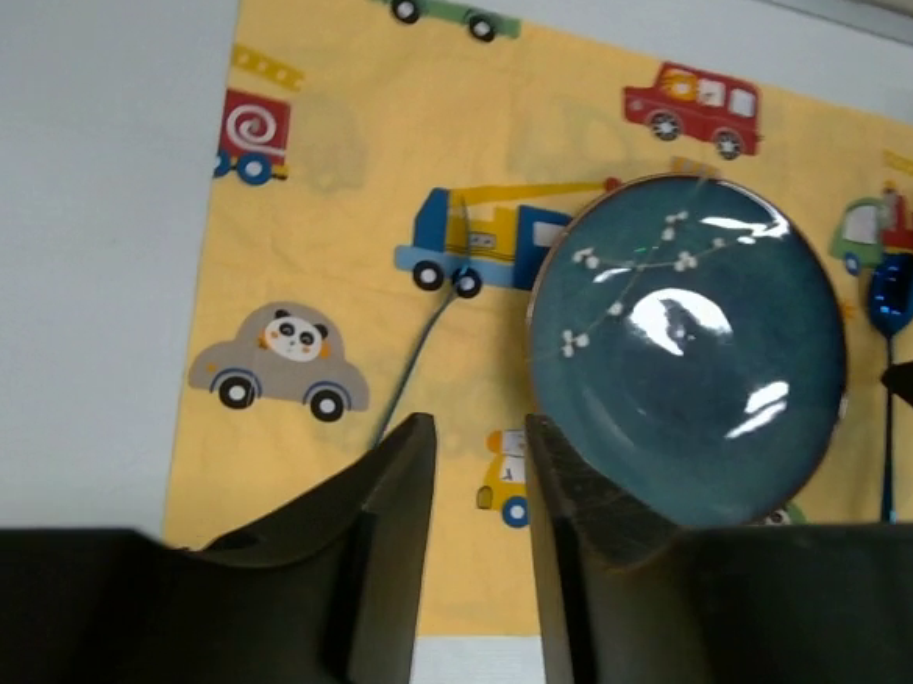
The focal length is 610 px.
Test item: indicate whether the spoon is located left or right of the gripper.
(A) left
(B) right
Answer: B
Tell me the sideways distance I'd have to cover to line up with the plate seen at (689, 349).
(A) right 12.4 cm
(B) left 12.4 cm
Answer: A
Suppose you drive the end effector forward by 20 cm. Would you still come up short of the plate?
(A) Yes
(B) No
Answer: B
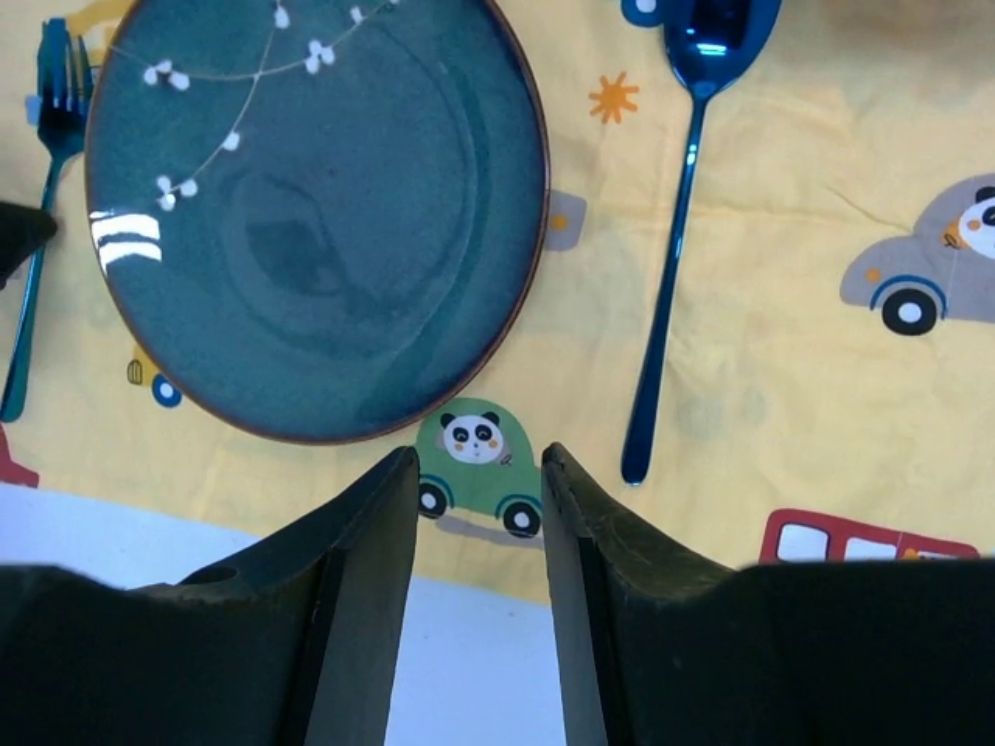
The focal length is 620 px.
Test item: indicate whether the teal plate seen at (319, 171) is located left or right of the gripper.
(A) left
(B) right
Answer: A
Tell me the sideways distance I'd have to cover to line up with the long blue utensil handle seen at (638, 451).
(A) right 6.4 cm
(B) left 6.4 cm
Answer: A
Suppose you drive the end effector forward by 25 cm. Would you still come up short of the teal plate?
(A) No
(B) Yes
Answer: A
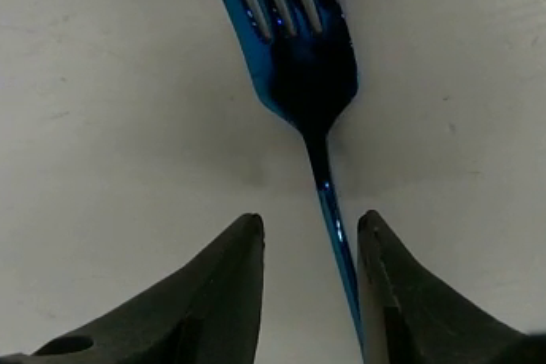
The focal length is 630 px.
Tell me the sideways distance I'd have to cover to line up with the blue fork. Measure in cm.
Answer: Left 0.1 cm.
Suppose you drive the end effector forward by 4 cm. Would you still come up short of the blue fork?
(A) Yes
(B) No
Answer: B
